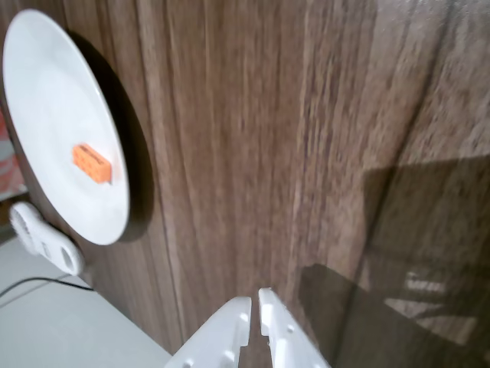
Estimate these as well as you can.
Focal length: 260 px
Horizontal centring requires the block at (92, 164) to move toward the right.
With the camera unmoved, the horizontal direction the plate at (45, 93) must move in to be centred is right.
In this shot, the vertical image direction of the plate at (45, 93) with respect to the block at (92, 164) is up.
